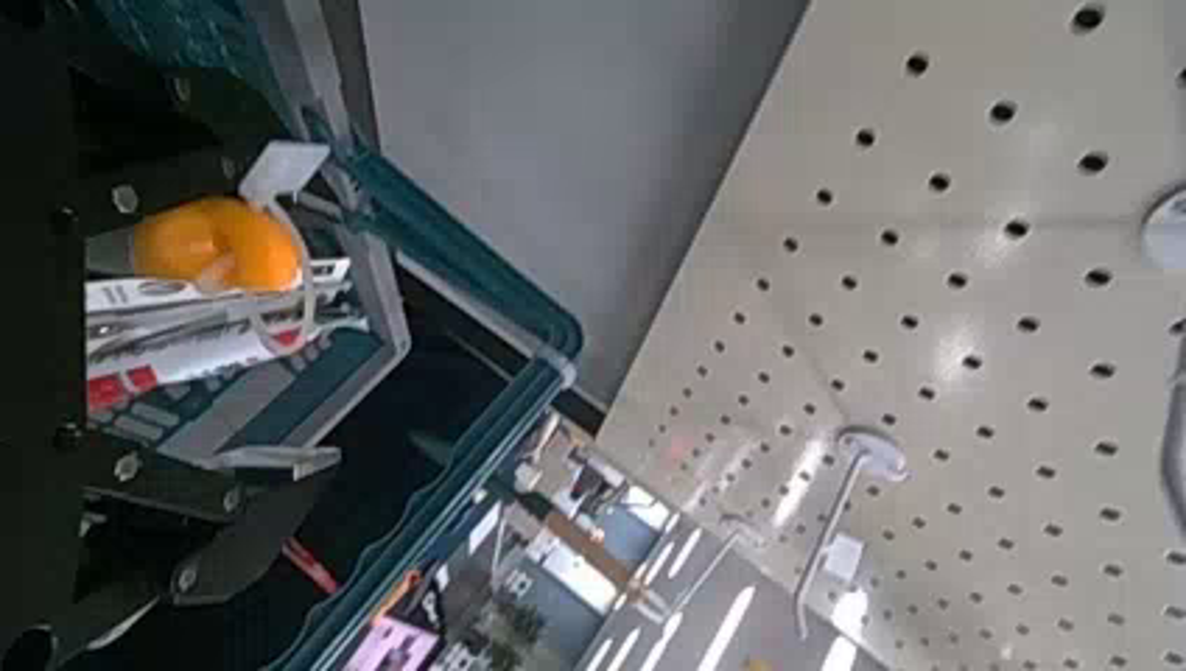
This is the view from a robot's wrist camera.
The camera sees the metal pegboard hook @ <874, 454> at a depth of 31.2 cm.
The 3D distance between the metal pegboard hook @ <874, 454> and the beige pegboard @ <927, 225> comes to 14.0 cm.
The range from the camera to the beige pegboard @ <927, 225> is 21.7 cm.
